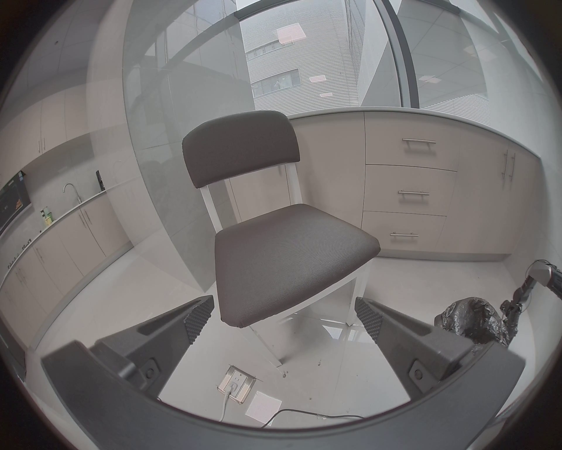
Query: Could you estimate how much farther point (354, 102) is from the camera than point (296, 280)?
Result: About 57.4 cm
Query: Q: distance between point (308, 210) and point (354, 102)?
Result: About 98.7 cm
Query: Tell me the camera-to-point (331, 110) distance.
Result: About 50.8 cm
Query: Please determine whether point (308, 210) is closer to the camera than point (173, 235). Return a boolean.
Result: True
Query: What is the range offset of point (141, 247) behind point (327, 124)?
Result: About 50.9 cm
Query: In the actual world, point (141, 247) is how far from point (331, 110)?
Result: About 169.6 cm
